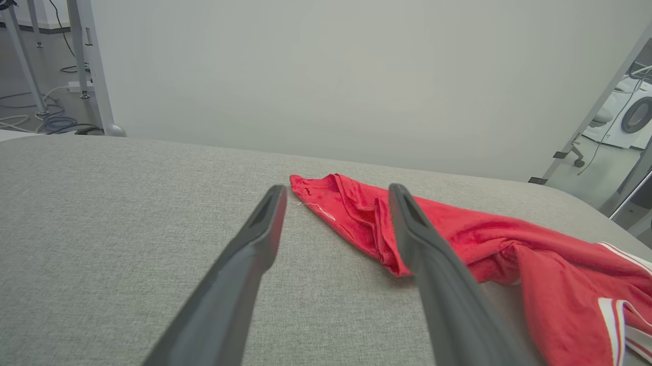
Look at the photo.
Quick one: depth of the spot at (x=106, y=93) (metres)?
0.560 metres

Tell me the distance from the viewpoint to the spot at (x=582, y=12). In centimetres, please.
50.6 centimetres

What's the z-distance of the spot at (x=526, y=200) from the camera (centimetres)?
46.0 centimetres

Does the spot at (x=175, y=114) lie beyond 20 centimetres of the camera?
Yes

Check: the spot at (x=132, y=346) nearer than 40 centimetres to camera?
Yes

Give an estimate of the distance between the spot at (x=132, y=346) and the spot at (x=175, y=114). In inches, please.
21.9 inches

